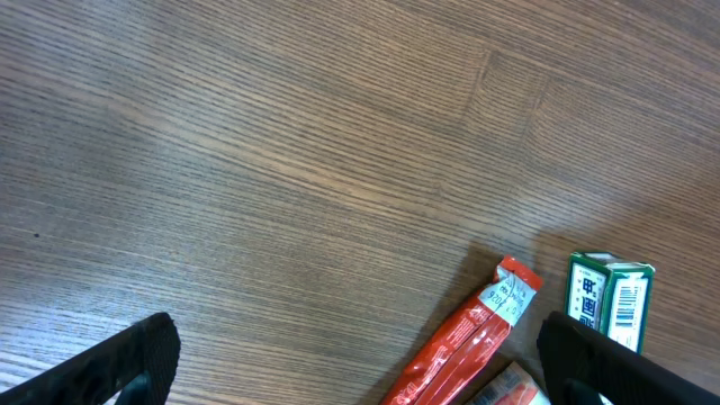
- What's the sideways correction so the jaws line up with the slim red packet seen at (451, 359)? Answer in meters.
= 0.050 to the right
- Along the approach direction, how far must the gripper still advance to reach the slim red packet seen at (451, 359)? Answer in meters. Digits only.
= 0.070
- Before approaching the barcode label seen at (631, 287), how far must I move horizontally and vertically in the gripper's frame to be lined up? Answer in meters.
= 0.139 to the right, then 0.048 down
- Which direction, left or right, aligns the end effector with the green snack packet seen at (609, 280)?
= right
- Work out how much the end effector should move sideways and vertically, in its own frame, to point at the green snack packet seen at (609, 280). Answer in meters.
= 0.128 to the right, then 0.045 down
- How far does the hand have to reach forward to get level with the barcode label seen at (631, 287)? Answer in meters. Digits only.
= 0.078
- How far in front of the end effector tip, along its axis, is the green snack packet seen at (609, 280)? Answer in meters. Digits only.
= 0.079
